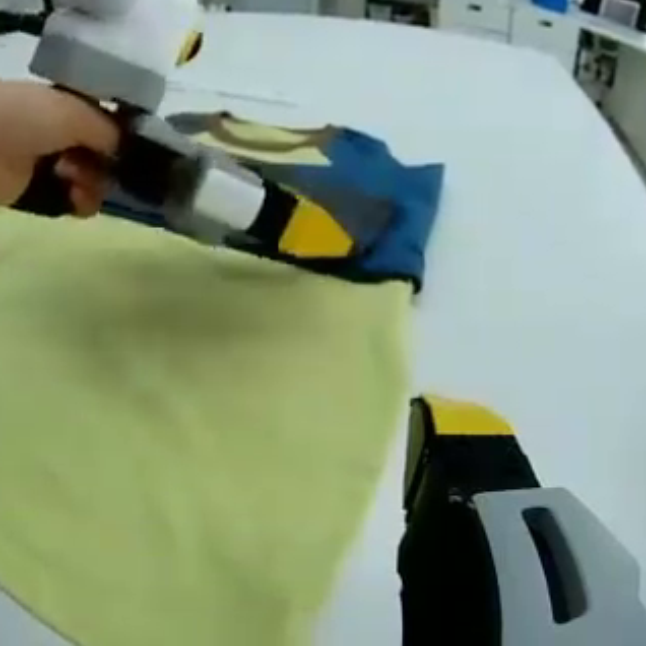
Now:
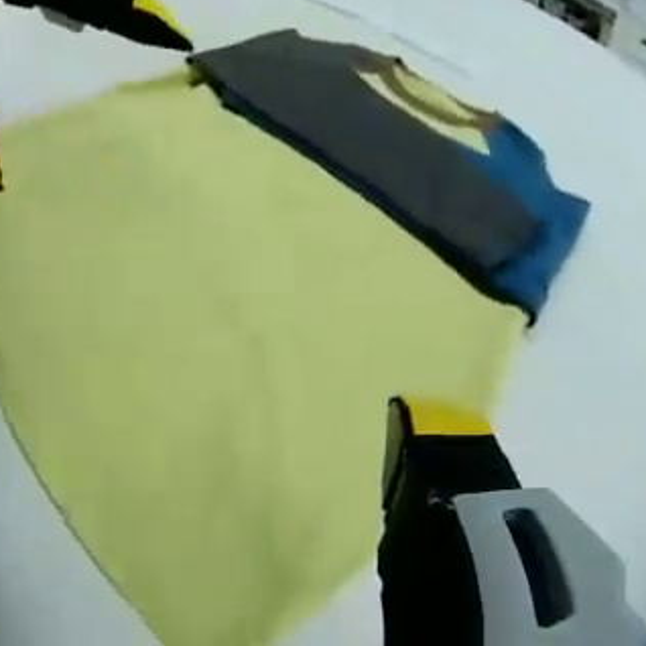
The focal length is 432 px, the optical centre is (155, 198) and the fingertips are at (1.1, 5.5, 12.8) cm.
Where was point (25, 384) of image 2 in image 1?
out of view
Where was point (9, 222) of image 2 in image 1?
out of view
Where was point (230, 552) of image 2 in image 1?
[197, 598]
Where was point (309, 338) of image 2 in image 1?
[202, 383]
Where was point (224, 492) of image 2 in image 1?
[168, 546]
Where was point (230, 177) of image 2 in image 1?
[91, 265]
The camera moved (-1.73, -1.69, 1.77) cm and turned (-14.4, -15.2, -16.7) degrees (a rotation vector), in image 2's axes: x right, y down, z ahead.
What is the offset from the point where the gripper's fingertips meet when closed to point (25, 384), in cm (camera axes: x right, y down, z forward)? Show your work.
Same point in image 1: out of view, so can't triangulate
Depth ≈ 18.6 cm
Right of the camera ≈ -6.2 cm
Down from the camera ≈ 8.9 cm
Offset = (right, down, depth) - fingertips = (-6.2, 8.9, 18.6) - (1.1, 5.5, 12.8) = (-7.3, 3.4, 5.8) cm
Between the fingers? no
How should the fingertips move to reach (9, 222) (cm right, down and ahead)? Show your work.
Same point in image 1: out of view, so can't triangulate
Depth ≈ 26.5 cm
Right of the camera ≈ -9.3 cm
Down from the camera ≈ 1.5 cm
Offset = (right, down, depth) - fingertips = (-9.3, 1.5, 26.5) - (1.1, 5.5, 12.8) = (-10.4, -4.0, 13.7) cm
Between the fingers? no
